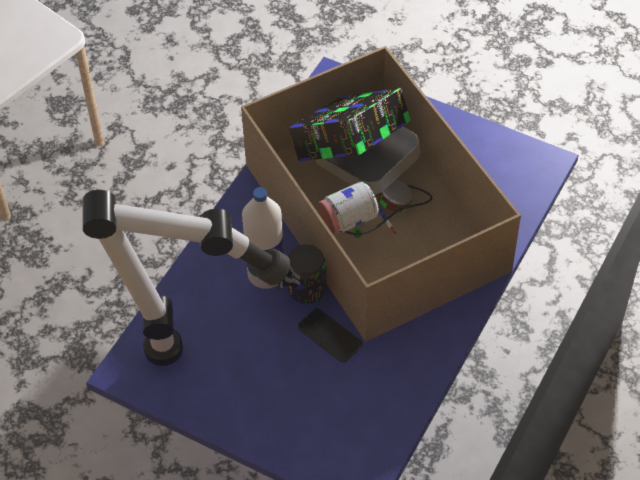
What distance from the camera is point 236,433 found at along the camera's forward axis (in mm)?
3267

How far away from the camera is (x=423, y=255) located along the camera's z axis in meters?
3.540

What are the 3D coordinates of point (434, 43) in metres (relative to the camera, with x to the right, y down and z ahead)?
(0.371, -0.637, 4.812)

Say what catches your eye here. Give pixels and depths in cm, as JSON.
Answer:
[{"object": "phone", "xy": [330, 335], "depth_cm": 340.4}, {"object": "bottle", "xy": [262, 228], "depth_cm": 330.5}]

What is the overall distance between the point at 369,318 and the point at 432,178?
505mm

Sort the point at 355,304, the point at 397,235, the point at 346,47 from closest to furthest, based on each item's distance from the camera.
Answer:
the point at 355,304
the point at 397,235
the point at 346,47

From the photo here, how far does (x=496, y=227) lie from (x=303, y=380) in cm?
55.3

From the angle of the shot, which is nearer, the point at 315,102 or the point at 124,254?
the point at 124,254

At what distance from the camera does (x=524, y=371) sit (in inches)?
160.62

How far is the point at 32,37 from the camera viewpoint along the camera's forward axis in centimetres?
421.9

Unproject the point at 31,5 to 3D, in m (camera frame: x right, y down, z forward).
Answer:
(-0.834, -0.678, 4.295)

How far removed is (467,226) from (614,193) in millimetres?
1005

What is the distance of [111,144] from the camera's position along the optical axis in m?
4.581

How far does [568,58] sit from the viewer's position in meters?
4.764

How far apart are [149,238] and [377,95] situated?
1.073 m

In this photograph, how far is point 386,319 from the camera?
3375mm

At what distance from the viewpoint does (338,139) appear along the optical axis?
345.6cm
